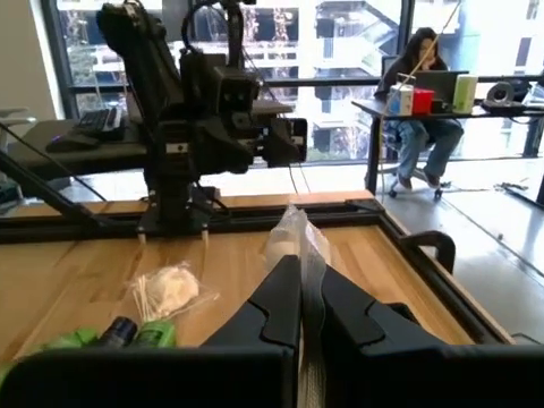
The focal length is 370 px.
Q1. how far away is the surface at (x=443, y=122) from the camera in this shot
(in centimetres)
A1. It's 270.4 centimetres away.

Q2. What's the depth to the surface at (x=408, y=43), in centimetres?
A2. Approximately 267.6 centimetres.

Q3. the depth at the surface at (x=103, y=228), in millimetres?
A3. Roughly 627 millimetres.

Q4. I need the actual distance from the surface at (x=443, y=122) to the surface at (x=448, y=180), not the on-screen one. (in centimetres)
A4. Roughly 76.5 centimetres in a straight line.

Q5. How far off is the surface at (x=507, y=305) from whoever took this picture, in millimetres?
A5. About 1748 millimetres.

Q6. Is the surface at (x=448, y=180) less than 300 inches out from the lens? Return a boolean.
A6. true

